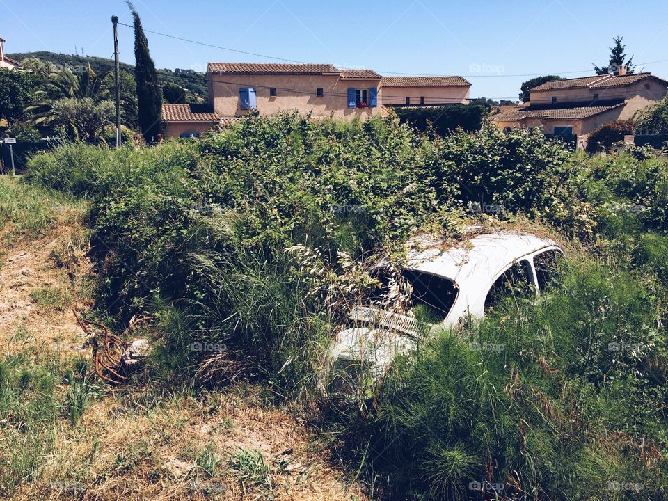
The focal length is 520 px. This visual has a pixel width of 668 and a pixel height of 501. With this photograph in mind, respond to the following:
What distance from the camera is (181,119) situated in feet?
111

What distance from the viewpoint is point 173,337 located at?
226 inches

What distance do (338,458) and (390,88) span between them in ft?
171

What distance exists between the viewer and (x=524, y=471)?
376cm

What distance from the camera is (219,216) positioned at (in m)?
6.85

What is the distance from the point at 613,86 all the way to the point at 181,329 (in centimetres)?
5145

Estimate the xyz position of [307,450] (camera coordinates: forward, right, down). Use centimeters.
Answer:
(455, -24, 176)

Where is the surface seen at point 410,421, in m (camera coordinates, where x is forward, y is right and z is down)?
(4.03, 0.59, 1.33)

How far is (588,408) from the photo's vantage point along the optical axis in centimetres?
400

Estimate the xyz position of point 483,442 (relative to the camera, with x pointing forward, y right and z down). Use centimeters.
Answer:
(379, 110, 141)

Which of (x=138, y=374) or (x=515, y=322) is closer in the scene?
(x=515, y=322)

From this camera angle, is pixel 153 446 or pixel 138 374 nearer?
pixel 153 446

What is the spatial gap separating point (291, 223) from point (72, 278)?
4.21 meters

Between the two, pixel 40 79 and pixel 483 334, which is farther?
pixel 40 79

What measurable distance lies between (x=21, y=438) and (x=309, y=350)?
106 inches

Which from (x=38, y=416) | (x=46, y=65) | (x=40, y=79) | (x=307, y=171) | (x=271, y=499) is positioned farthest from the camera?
(x=46, y=65)

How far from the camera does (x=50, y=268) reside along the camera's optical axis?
8.44 m

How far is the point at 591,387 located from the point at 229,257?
405 cm

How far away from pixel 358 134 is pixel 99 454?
27.1 feet

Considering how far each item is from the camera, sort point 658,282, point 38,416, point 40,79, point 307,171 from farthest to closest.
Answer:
1. point 40,79
2. point 307,171
3. point 658,282
4. point 38,416

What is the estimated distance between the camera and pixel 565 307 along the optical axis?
15.8ft

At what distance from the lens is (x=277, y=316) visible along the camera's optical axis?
5.48 m

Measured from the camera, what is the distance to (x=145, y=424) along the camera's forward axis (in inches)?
193
